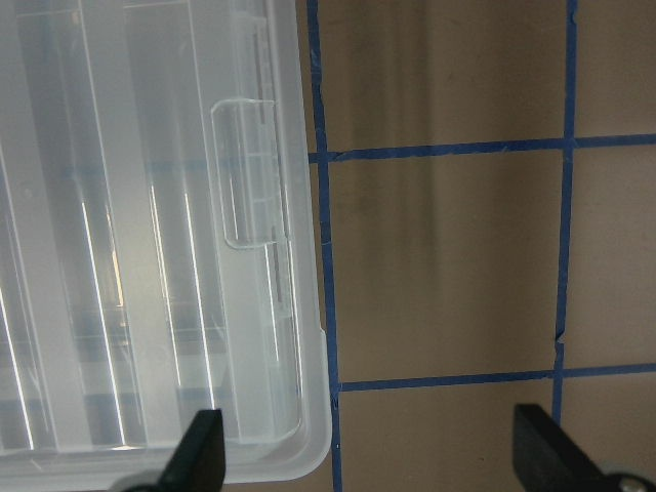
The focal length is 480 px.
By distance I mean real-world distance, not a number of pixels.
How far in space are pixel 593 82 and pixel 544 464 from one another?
433 mm

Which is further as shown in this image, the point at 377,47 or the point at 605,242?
the point at 605,242

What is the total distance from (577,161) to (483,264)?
13.4cm

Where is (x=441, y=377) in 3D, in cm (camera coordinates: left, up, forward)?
(-11.8, -14.0, 50.5)

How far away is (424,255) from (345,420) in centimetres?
19.8

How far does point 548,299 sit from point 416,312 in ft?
0.45

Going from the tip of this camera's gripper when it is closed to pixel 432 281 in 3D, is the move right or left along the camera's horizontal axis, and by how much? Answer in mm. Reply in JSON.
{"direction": "right", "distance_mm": 92}

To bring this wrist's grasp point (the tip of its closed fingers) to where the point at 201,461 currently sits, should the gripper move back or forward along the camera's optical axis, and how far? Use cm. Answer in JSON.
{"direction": "back", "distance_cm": 3.8}

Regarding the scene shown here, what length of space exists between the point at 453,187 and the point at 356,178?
3.76 inches

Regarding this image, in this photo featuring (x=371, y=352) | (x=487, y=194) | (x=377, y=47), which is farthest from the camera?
(x=371, y=352)

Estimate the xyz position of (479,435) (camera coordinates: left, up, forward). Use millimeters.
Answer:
(-163, -206, 520)

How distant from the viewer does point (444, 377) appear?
0.51 m

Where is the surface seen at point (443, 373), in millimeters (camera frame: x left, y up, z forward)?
(-120, -135, 504)

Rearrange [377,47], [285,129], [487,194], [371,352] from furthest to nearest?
[371,352] → [487,194] → [377,47] → [285,129]

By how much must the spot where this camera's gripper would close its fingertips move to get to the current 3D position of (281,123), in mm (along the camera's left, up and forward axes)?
(42, 133, 132)

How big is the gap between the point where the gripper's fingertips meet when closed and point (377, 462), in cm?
40.9

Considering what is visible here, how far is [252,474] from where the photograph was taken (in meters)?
0.34

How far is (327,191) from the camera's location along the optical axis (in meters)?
0.46

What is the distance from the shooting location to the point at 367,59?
0.44 m

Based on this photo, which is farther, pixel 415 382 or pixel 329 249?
pixel 415 382

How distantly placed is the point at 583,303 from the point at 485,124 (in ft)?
0.70

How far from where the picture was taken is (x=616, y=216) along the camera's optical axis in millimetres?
474

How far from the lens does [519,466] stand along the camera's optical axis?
14.1cm

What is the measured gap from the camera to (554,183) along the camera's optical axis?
1.531 feet

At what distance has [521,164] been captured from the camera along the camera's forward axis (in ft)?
1.52

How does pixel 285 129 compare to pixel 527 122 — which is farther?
pixel 527 122

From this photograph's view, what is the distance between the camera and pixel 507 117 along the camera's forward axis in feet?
1.49
